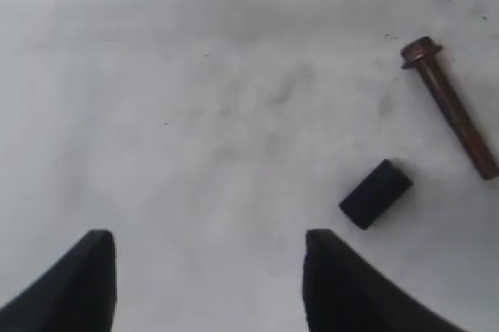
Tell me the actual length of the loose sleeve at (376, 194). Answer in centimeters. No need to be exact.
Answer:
It comes to about 3 cm.
